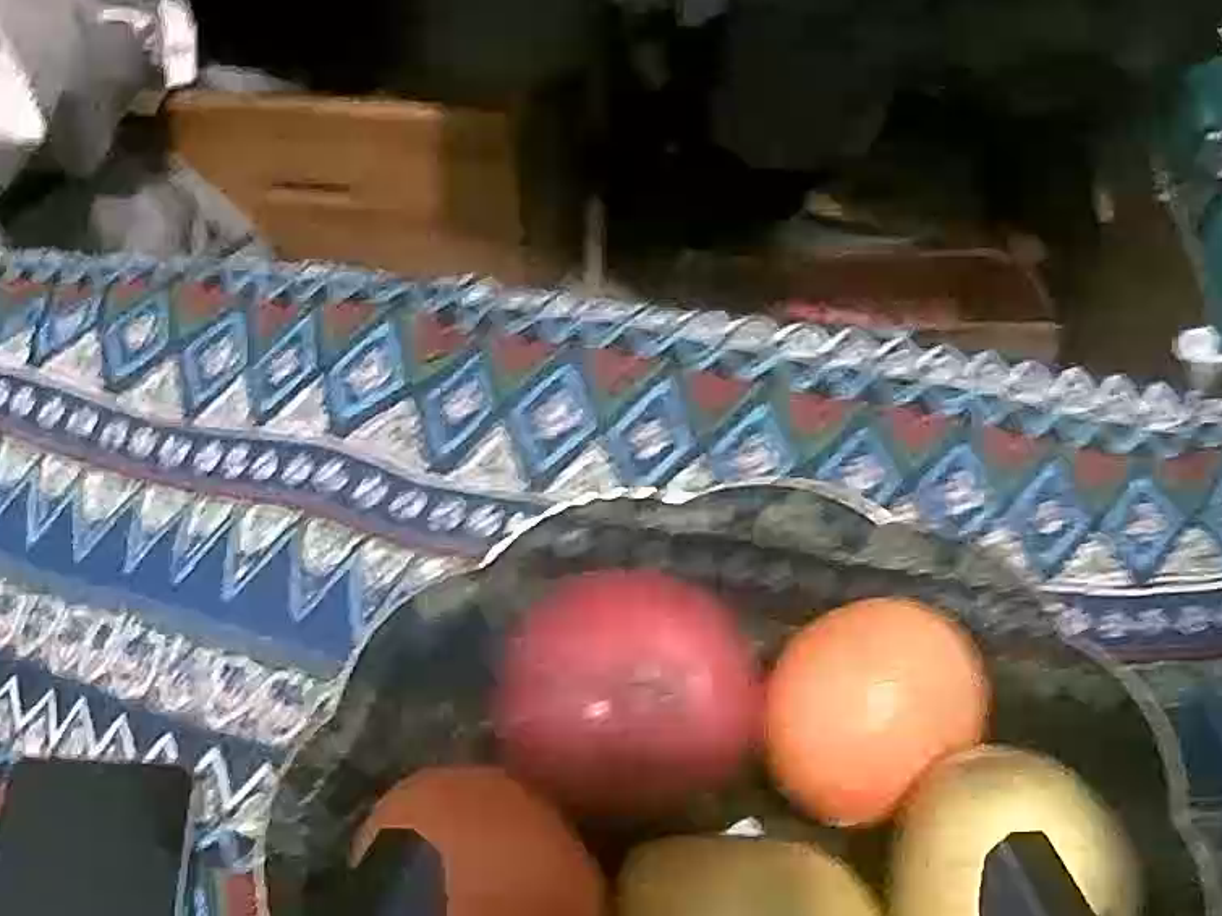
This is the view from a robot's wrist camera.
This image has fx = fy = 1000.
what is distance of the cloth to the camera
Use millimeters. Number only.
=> 311
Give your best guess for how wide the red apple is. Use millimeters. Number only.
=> 69
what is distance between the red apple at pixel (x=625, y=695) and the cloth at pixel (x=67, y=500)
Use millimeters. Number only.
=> 234
